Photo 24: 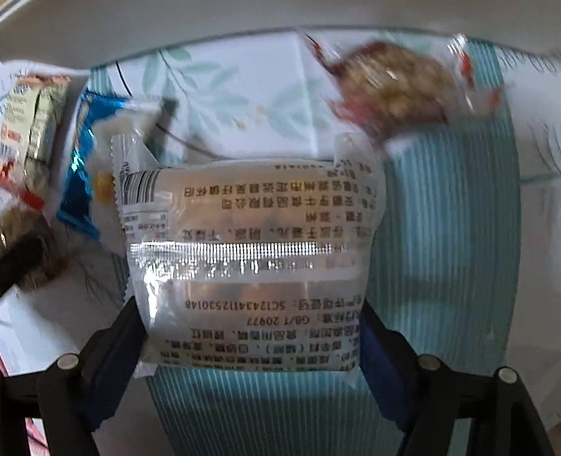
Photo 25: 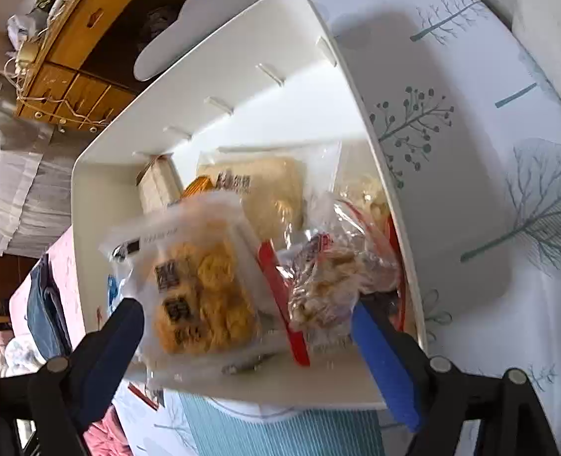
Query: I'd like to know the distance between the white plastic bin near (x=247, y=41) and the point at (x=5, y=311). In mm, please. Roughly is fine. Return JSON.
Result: {"value_mm": 3401}
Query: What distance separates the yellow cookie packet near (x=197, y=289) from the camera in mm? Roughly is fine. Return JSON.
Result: {"value_mm": 163}
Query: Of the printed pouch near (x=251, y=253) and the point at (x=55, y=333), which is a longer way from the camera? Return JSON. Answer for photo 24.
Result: {"value": "point at (x=55, y=333)"}
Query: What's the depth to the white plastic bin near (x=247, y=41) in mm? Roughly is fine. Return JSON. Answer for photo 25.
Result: {"value_mm": 197}
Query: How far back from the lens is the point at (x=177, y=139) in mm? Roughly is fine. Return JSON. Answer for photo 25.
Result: {"value_mm": 295}
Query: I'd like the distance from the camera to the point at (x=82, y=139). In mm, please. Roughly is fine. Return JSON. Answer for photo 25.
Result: {"value_mm": 1184}
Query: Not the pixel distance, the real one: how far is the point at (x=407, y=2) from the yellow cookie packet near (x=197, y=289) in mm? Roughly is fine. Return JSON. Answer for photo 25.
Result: {"value_mm": 269}
